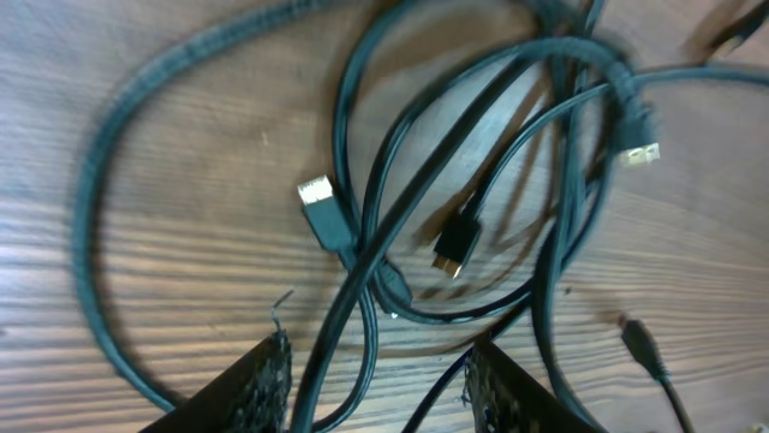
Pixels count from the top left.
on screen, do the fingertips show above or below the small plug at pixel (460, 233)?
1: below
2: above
1: below
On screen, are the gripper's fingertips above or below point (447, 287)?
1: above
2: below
2: below
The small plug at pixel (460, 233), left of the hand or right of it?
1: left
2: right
2: right
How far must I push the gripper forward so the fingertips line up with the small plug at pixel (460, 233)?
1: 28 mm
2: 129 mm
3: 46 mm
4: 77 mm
4: 77 mm
